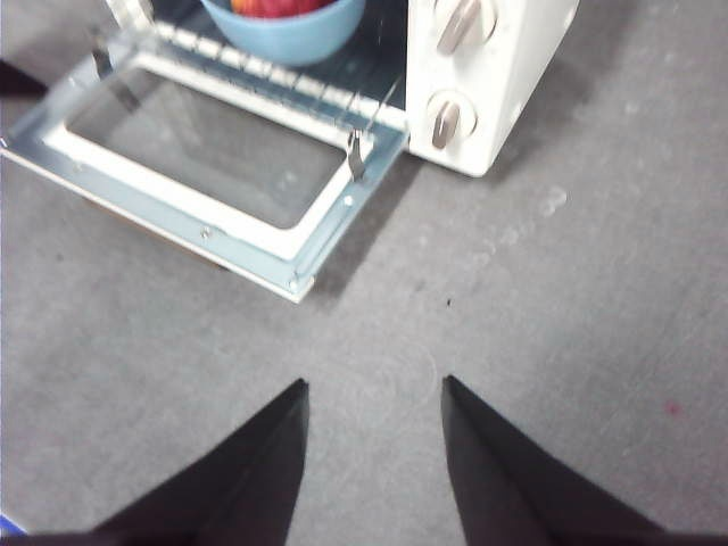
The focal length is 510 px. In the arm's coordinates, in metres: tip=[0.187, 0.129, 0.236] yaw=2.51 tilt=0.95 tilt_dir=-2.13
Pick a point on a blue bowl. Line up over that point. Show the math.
Blue bowl: at (304, 39)
Spot straight below the gripper: (404, 523)
Gap right in the image: about -0.056 m
Gap up in the image: about 0.271 m
Image right, in the arm's axes = (cos(yaw), sin(yaw)) = (cos(2.51), sin(2.51)) = (-0.807, 0.590)
Image up, in the arm's axes = (-sin(yaw), cos(yaw)) = (-0.590, -0.807)
Move = gap right * image right + gap up * image up = -0.056 * (-0.807, 0.590) + 0.271 * (-0.590, -0.807) = (-0.115, -0.252) m
Goal = tip + move = (0.187, 0.129) + (-0.115, -0.252) = (0.072, -0.123) m
Distance to move = sqrt((-0.115)^2 + (-0.252)^2) = 0.277 m
Lined up before moving (within 0.02 m)? 0.277 >= 0.02, so no
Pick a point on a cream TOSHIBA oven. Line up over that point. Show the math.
Cream TOSHIBA oven: at (241, 156)
Spot straight below the gripper: (404, 523)
Gap right in the image: about -0.135 m
Gap up in the image: about 0.286 m
Image right, in the arm's axes = (cos(yaw), sin(yaw)) = (cos(2.51), sin(2.51)) = (-0.807, 0.590)
Image up, in the arm's axes = (-sin(yaw), cos(yaw)) = (-0.590, -0.807)
Move = gap right * image right + gap up * image up = -0.135 * (-0.807, 0.590) + 0.286 * (-0.590, -0.807) = (-0.060, -0.310) m
Goal = tip + move = (0.187, 0.129) + (-0.060, -0.310) = (0.127, -0.181) m
Distance to move = sqrt((-0.060)^2 + (-0.310)^2) = 0.316 m
Lined up before moving (within 0.02 m)? 0.316 >= 0.02, so no
